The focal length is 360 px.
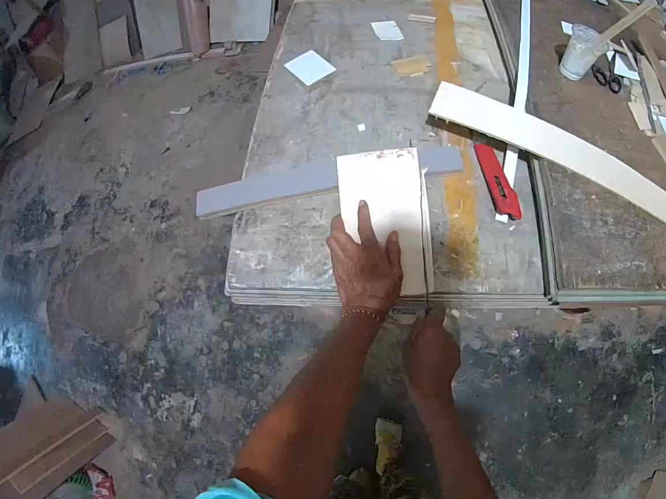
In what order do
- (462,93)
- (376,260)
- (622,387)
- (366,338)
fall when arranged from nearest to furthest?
1. (366,338)
2. (376,260)
3. (462,93)
4. (622,387)

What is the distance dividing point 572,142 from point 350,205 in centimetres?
34.6

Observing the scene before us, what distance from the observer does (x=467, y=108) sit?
45.6 centimetres

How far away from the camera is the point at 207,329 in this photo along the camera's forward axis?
4.163ft

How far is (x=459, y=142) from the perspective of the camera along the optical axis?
50.0 cm

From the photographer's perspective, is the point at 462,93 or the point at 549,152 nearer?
the point at 549,152

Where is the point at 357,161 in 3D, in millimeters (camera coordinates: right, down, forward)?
(29, -108, 428)

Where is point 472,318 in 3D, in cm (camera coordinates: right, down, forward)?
(47.6, 23.5, 114.0)

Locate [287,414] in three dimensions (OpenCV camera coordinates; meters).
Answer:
(-0.039, 0.125, 0.252)

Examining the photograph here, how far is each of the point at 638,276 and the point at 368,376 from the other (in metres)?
0.98

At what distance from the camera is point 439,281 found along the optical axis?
1.441 feet

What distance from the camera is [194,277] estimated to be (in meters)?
1.34

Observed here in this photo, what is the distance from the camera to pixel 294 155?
0.53m

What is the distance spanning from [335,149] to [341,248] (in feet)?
0.59

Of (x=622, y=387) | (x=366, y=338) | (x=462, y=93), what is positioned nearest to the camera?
(x=366, y=338)

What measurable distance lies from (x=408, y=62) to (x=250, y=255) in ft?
1.38

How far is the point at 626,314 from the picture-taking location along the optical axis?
3.453 ft

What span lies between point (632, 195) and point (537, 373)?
0.91 metres

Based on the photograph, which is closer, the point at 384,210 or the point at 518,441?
the point at 384,210

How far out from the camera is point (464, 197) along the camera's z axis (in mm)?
473

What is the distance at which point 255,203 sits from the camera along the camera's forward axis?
0.51 m

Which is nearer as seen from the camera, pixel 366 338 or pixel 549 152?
pixel 366 338

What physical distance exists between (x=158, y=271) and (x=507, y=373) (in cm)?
141.4
